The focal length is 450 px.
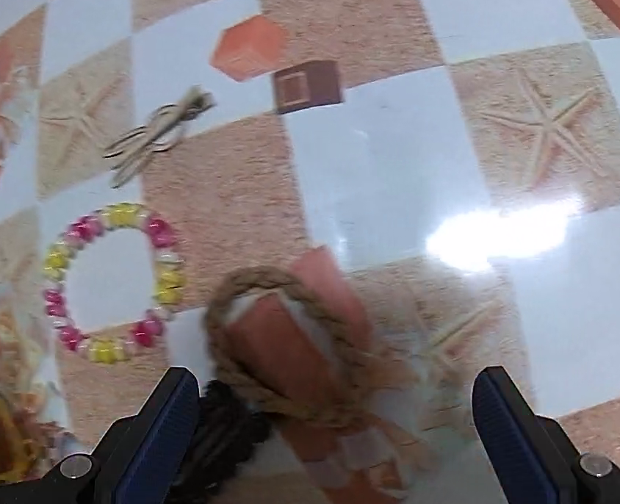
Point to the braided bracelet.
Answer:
(266,281)

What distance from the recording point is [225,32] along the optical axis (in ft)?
0.572

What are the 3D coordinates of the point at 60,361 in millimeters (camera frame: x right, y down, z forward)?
(-113, 49, 178)

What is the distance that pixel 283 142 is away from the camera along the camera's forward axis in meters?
0.163

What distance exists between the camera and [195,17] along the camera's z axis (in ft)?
0.588

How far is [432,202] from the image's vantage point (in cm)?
14.8

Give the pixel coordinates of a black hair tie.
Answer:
[214,448]

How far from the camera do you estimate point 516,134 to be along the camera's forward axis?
0.144 m

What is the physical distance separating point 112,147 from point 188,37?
5.9 cm

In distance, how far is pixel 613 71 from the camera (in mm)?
136

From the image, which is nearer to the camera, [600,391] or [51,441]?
[600,391]

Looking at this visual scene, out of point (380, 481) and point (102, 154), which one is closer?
point (380, 481)

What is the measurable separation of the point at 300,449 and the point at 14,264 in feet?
0.533

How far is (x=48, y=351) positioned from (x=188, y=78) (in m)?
0.137

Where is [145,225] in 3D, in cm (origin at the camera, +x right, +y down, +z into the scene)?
(-6.6, -1.1, 17.3)

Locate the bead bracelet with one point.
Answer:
[56, 264]

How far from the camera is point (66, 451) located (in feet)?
0.571

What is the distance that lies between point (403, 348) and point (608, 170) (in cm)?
9.8

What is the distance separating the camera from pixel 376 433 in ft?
0.475

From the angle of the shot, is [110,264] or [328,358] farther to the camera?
[110,264]
